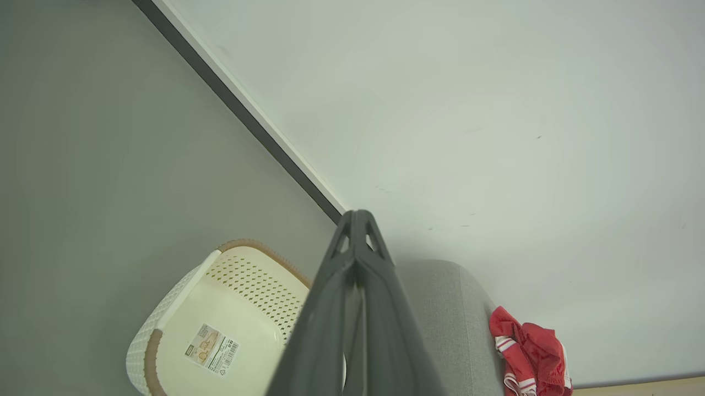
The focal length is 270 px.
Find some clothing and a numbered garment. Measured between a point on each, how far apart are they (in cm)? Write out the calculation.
Clothing: at (530, 347), depth: about 52.7 cm
Numbered garment: at (209, 342), depth: about 44.5 cm
Offset across the image: about 61.1 cm
Depth offset = 52.7 - 44.5 = 8.2 cm
Total distance = sqrt(offset across the image^2 + depth offset^2) = sqrt(61.1^2 + 8.2^2) = 61.6 cm
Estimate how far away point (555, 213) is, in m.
0.683
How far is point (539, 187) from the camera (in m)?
0.645
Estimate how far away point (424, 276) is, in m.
0.682
